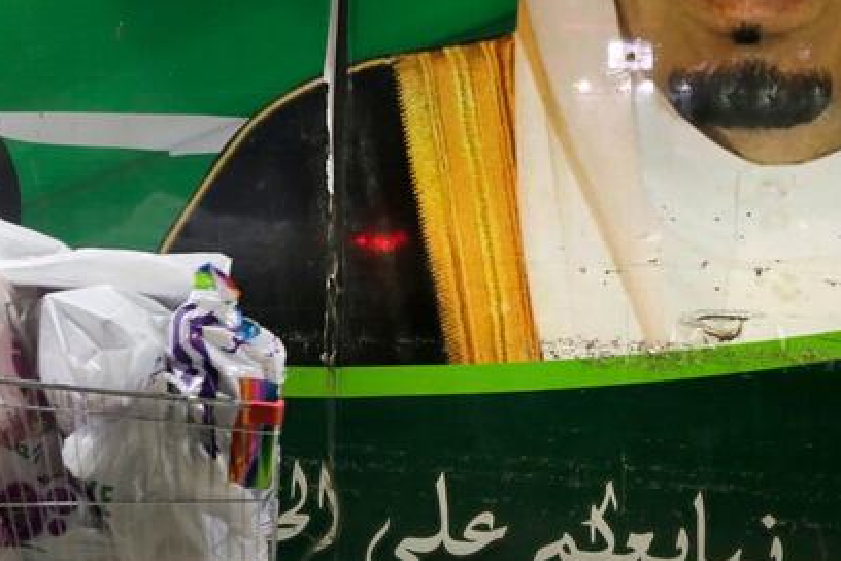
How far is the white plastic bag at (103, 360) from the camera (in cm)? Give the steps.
Edge pixels: (71, 289), (70, 432)
Real size ~ 26.3 cm
Size in pixels = sqrt((71 - 70)**2 + (432 - 289)**2) = 143 px
Focal length ~ 1390 px
Depth = focal length * real size / size in pixels = 1390 * 26.3 / 143 = 255.6 cm
